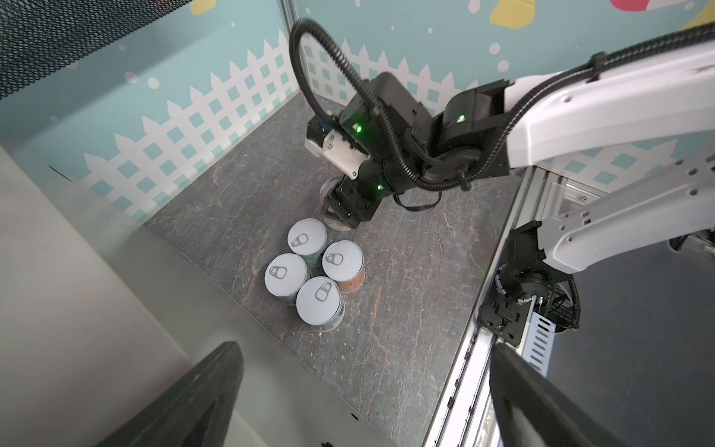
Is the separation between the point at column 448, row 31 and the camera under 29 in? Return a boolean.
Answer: True
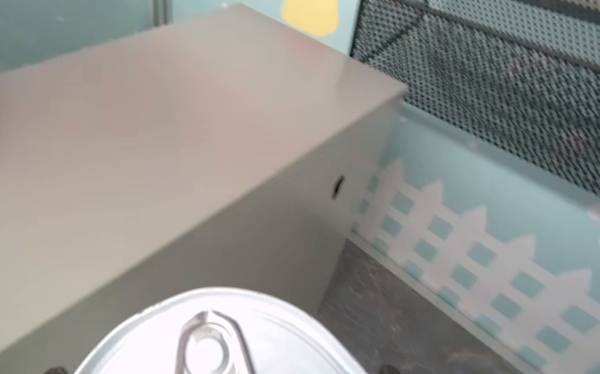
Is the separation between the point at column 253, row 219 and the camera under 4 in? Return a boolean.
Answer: False
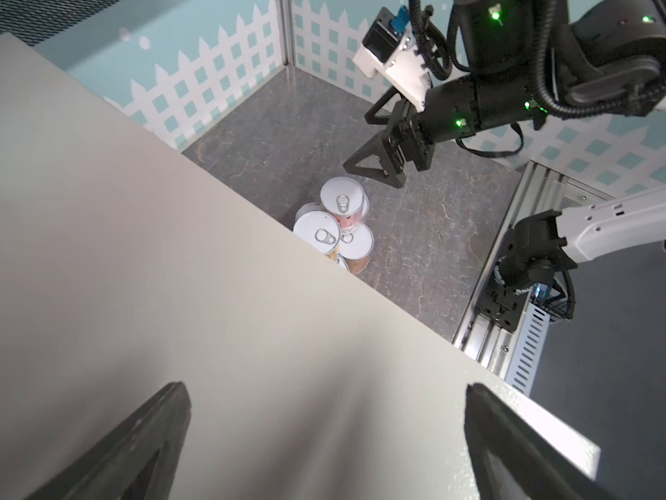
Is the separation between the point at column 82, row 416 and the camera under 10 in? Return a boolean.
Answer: True
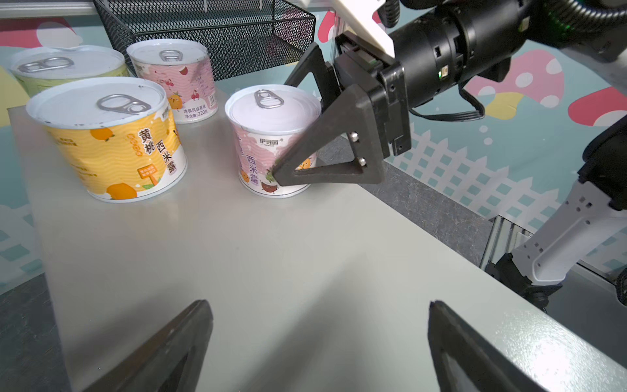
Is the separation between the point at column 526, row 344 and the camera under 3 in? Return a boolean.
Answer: False
